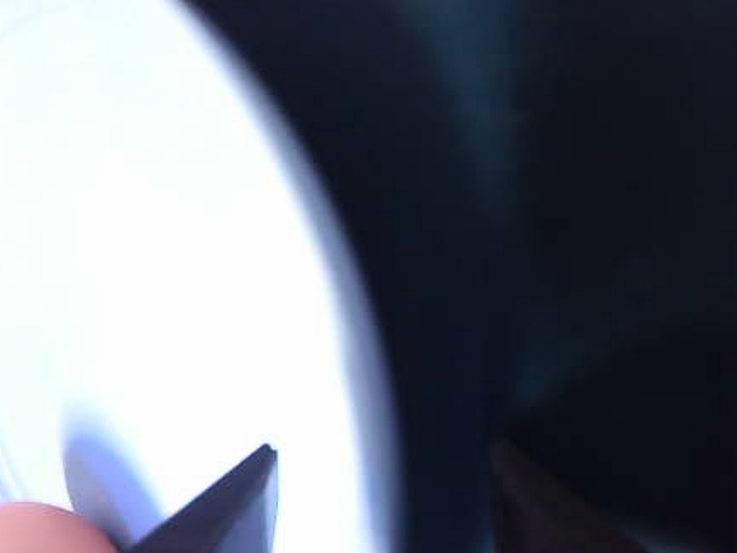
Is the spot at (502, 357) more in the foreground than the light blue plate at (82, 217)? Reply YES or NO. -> YES
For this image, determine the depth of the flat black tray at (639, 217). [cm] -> 10.1 cm
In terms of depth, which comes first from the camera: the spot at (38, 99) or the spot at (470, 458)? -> the spot at (470, 458)
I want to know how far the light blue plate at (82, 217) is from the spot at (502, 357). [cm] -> 10.7 cm
